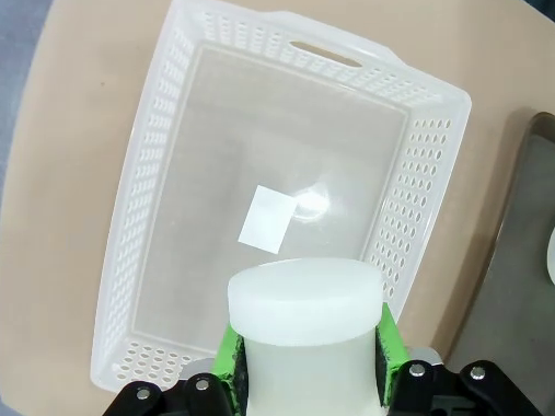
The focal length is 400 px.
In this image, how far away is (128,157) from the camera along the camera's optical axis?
0.785ft

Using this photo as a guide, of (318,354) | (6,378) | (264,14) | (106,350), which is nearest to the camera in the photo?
(318,354)

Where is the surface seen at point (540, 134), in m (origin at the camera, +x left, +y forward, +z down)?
(-0.262, 0.333, -0.077)

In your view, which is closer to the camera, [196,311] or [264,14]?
[264,14]

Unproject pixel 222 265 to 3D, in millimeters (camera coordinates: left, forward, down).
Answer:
(46, 331, 48)

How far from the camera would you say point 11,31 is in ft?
2.92

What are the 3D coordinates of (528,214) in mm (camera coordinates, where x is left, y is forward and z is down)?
(-257, 352, 4)

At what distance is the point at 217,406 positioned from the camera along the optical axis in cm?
9.2

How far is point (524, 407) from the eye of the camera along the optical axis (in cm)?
7.9

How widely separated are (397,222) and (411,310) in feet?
0.36

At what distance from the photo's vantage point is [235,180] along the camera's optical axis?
320mm

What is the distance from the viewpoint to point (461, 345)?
0.37 metres

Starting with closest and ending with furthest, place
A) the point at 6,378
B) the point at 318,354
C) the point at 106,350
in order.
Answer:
the point at 318,354
the point at 106,350
the point at 6,378

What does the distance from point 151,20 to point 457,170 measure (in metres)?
0.30

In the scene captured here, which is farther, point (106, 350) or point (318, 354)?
point (106, 350)

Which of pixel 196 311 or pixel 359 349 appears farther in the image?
pixel 196 311

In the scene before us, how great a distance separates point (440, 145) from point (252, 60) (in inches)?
6.29

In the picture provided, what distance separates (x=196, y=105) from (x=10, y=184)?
7.30 inches

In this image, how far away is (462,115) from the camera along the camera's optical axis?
25.3cm

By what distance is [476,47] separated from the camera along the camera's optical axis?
32.0cm

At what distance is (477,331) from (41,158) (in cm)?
45.7

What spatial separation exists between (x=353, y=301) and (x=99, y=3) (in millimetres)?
317

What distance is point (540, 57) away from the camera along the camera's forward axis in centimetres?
32.7
